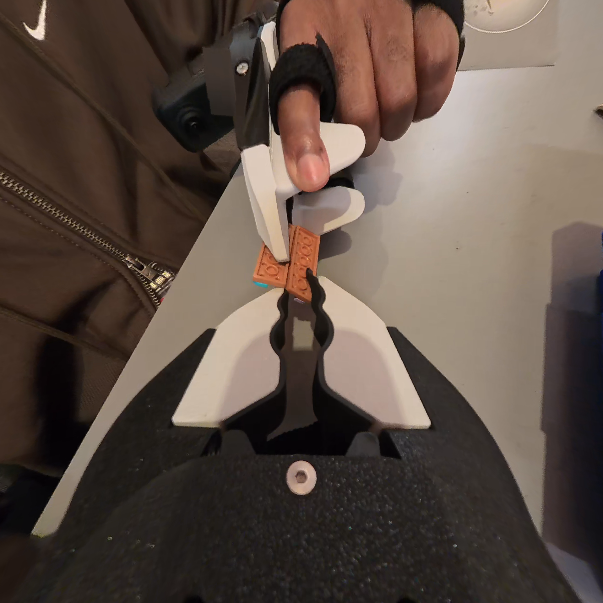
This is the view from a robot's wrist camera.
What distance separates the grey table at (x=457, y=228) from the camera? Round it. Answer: about 21 cm
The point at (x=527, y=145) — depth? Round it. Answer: about 24 cm
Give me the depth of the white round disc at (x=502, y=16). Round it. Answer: about 34 cm
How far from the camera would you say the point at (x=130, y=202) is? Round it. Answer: about 21 cm
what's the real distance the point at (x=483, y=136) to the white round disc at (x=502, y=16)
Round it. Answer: about 25 cm
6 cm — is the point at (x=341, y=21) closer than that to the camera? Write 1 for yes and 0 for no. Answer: 0
